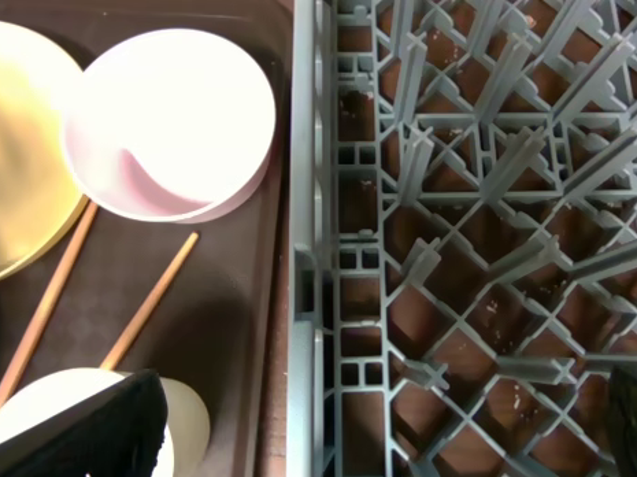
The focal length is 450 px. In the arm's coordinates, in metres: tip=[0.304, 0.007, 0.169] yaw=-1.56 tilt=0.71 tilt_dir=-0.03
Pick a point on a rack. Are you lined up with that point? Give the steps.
Rack: pixel (515, 206)
Spot straight below the gripper: (366, 385)
Gap right in the picture ≈ 0.095 m
Gap up in the picture ≈ 0.111 m
Picture right, in the arm's axes = (cos(yaw), sin(yaw)) = (cos(-1.56), sin(-1.56)) = (0.011, -1.000)
Picture up, in the arm's axes = (-sin(yaw), cos(yaw)) = (1.000, 0.011)
Move = gap right × picture right + gap up × picture up = 0.095 × (0.011, -1.000) + 0.111 × (1.000, 0.011) = (0.112, -0.094) m
Goal = tip + move = (0.304, 0.007) + (0.112, -0.094) = (0.416, -0.087) m
Distance to move = √(0.112² + (-0.094)²) = 0.146 m
Lined up (within 0.02 m)? 0.146 ≥ 0.02, so no
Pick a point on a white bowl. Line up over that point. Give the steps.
White bowl: pixel (176, 124)
Spot straight below the gripper: (366, 385)
Gap right in the picture ≈ -0.127 m
Gap up in the picture ≈ 0.163 m
Picture right, in the arm's axes = (cos(yaw), sin(yaw)) = (cos(-1.56), sin(-1.56)) = (0.011, -1.000)
Picture up, in the arm's axes = (-sin(yaw), cos(yaw)) = (1.000, 0.011)
Move = gap right × picture right + gap up × picture up = -0.127 × (0.011, -1.000) + 0.163 × (1.000, 0.011) = (0.162, 0.129) m
Goal = tip + move = (0.304, 0.007) + (0.162, 0.129) = (0.466, 0.136) m
Distance to move = √(0.162² + 0.129²) = 0.207 m
Already lined up (within 0.02 m)? 0.207 ≥ 0.02, so no
